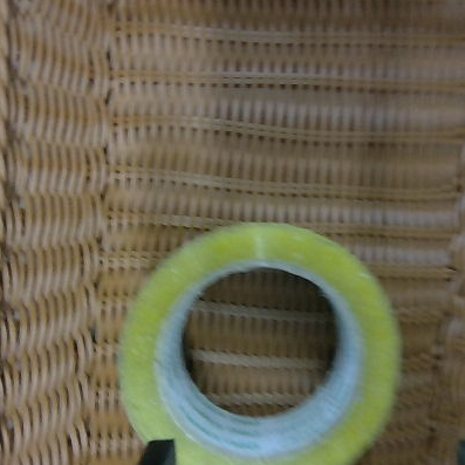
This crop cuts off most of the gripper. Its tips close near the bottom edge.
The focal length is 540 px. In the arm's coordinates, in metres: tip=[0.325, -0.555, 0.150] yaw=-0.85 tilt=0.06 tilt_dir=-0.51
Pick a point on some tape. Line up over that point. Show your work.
Tape: at (236, 456)
Where the gripper would land: (282, 354)
Gap right in the image ~ -0.023 m
Gap up in the image ~ -0.031 m
Image right, in the arm's axes = (cos(yaw), sin(yaw)) = (cos(-0.85), sin(-0.85)) = (0.660, -0.751)
Image up, in the arm's axes = (-sin(yaw), cos(yaw)) = (0.751, 0.660)
Move = gap right * image right + gap up * image up = -0.023 * (0.660, -0.751) + (-0.031) * (0.751, 0.660) = (-0.038, -0.003) m
Target = tip + move = (0.325, -0.555) + (-0.038, -0.003) = (0.287, -0.558) m
Distance to move = sqrt((-0.038)**2 + (-0.003)**2) = 0.038 m
Lined up before moving (within 0.02 m)? 0.038 >= 0.02, so no
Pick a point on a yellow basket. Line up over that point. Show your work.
Yellow basket: at (430, 125)
Where the gripper would land: (282, 354)
Gap right in the image ~ 0.078 m
Gap up in the image ~ 0.118 m
Image right, in the arm's axes = (cos(yaw), sin(yaw)) = (cos(-0.85), sin(-0.85)) = (0.660, -0.751)
Image up, in the arm's axes = (-sin(yaw), cos(yaw)) = (0.751, 0.660)
Move = gap right * image right + gap up * image up = 0.078 * (0.660, -0.751) + 0.118 * (0.751, 0.660) = (0.140, 0.019) m
Target = tip + move = (0.325, -0.555) + (0.140, 0.019) = (0.465, -0.536) m
Distance to move = sqrt(0.140**2 + 0.019**2) = 0.141 m
Lined up before moving (within 0.02 m)? 0.141 >= 0.02, so no
